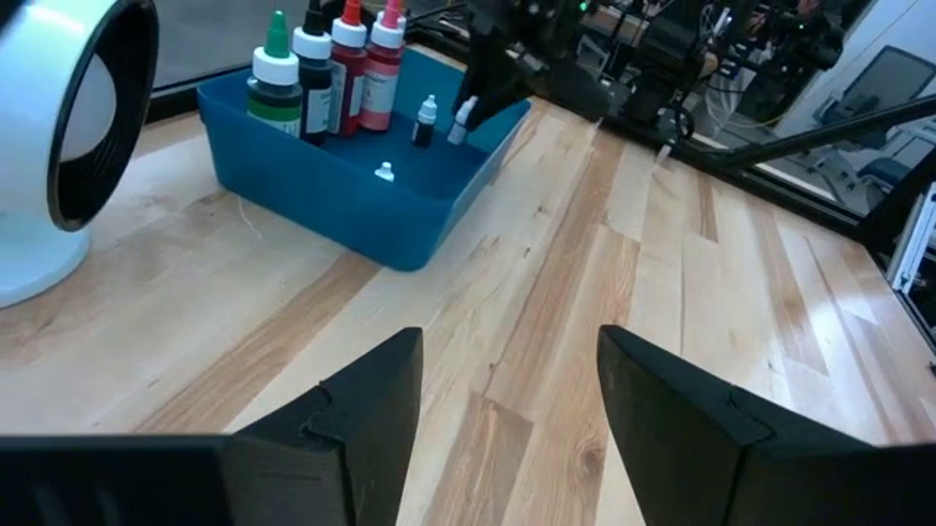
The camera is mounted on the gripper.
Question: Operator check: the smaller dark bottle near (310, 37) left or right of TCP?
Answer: To grasp the smaller dark bottle near (310, 37), the jaws have to slide left.

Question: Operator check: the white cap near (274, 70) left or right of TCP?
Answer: To grasp the white cap near (274, 70), the jaws have to slide left.

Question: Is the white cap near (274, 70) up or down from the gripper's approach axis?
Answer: For pointing at the white cap near (274, 70), the required vertical shift in the tool frame is up.

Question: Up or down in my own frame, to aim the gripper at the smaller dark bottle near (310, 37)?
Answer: For pointing at the smaller dark bottle near (310, 37), the required vertical shift in the tool frame is up.

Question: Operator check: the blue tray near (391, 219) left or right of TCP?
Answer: To grasp the blue tray near (391, 219), the jaws have to slide left.

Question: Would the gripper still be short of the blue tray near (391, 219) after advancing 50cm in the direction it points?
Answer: No

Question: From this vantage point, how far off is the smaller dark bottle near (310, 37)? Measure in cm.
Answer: The smaller dark bottle near (310, 37) appears at a camera distance of 34.5cm.

